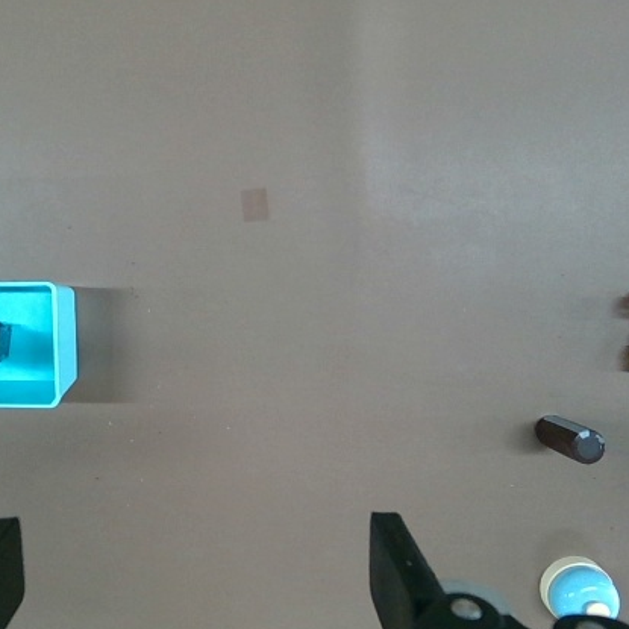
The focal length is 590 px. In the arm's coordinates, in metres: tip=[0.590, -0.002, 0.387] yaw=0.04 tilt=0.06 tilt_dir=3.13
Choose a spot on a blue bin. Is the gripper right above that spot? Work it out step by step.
Blue bin: at (58, 346)
Going straight down, the gripper lands at: (251, 336)
Offset right in the image ≈ -0.162 m
Offset up in the image ≈ 0.003 m
Image right, in the arm's axes = (cos(yaw), sin(yaw)) = (cos(0.04), sin(0.04)) = (0.999, 0.040)
Image up, in the arm's axes = (-sin(yaw), cos(yaw)) = (-0.040, 0.999)
Move = offset right × image right + offset up × image up = -0.162 × (0.999, 0.040) + 0.003 × (-0.040, 0.999) = (-0.162, -0.003) m
Goal = tip + move = (0.590, -0.002) + (-0.162, -0.003) = (0.428, -0.005) m
Distance to move = √((-0.162)² + (-0.003)²) = 0.162 m
Lined up (within 0.02 m)? 0.162 ≥ 0.02, so no
